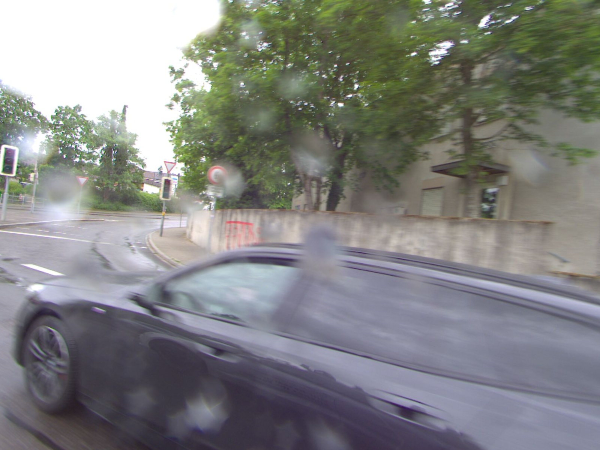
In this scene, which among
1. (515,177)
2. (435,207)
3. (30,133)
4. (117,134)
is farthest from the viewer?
(117,134)

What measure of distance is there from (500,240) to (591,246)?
460 centimetres

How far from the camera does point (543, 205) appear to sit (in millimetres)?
11208

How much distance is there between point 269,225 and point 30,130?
49.8m

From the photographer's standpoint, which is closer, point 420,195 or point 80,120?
point 420,195

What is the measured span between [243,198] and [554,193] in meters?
13.9

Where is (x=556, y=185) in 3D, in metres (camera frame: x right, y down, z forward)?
(7.35, -1.10, 10.93)

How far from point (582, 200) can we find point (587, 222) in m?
0.62

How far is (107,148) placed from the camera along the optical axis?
191 ft

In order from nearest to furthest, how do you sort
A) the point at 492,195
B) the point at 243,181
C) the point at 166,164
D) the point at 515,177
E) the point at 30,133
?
the point at 515,177
the point at 492,195
the point at 243,181
the point at 166,164
the point at 30,133

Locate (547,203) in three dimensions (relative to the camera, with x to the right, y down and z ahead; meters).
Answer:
(7.21, -0.60, 11.10)

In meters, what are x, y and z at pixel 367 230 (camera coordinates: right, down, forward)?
(1.63, 0.12, 9.10)

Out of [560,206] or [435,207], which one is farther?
[435,207]

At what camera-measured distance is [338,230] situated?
381 inches

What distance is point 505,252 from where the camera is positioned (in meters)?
7.10

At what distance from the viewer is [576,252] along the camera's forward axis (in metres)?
10.2

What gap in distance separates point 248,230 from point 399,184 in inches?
300

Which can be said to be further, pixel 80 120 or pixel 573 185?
pixel 80 120

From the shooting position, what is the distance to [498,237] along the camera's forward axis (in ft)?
23.6

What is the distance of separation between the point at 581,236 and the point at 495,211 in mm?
2821

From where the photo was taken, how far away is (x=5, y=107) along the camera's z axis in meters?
41.9

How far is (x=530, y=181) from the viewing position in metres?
11.7

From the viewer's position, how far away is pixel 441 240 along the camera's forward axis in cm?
792
